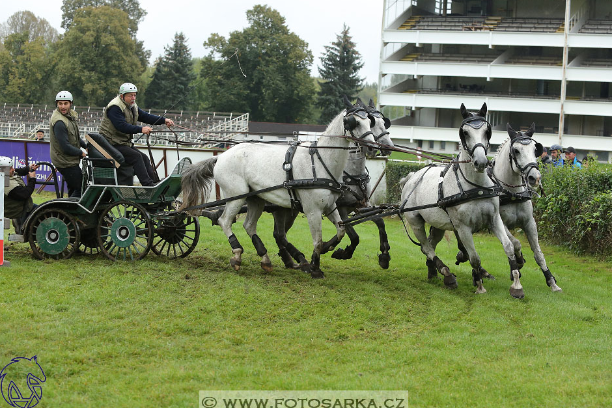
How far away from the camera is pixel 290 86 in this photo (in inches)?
2052

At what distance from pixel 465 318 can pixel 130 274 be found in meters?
4.46

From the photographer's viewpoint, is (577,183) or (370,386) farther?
(577,183)

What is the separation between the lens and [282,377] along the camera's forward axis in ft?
16.2

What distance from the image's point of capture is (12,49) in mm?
59291

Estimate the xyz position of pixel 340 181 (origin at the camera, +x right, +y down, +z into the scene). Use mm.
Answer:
(486, -318, 8494)

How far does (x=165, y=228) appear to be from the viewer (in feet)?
31.0

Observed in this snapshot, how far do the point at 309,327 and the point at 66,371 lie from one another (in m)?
2.44

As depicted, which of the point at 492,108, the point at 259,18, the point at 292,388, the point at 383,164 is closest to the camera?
the point at 292,388

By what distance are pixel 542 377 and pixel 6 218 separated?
7369 mm

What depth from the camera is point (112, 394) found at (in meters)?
4.52

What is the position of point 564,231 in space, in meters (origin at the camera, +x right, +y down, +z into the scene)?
(5.20, 0.56, 12.24)

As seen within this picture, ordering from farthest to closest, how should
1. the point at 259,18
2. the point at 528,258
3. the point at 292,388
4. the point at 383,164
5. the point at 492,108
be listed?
the point at 259,18 > the point at 492,108 > the point at 383,164 > the point at 528,258 > the point at 292,388

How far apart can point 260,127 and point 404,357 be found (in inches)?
1747

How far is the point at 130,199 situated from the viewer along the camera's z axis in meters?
8.91

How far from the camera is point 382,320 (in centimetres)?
678

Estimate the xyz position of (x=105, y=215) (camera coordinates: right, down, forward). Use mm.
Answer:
(-2933, 162, 8905)

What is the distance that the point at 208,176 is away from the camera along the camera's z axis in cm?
944

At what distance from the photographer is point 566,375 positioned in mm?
5049

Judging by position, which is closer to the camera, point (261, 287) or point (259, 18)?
point (261, 287)

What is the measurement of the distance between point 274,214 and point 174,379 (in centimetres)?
514

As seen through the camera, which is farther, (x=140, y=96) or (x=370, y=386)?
(x=140, y=96)

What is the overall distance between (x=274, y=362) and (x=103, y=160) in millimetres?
4755
